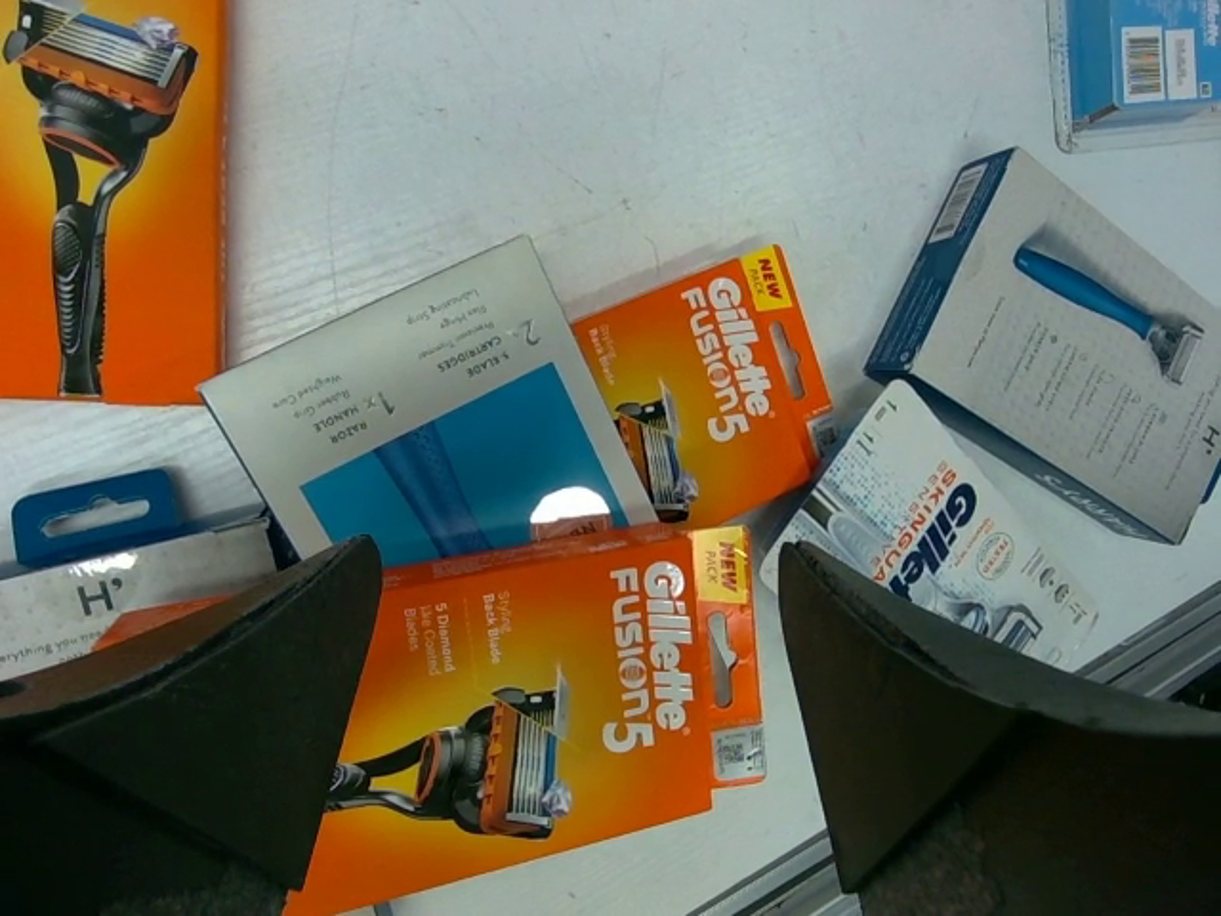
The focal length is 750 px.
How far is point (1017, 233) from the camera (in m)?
0.326
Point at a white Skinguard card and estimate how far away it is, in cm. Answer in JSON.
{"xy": [954, 533], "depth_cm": 34.1}
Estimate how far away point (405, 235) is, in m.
0.289
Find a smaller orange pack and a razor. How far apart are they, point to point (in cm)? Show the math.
Smaller orange pack: at (710, 382), depth ≈ 30.5 cm
Razor: at (1069, 334), depth ≈ 33.9 cm
Gap across the image ≈ 17.1 cm
Depth gap = 33.9 - 30.5 = 3.4 cm
Distance = √(gap across the image² + depth gap²) = √(17.1² + 3.4²) = 17.4 cm
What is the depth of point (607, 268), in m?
0.312
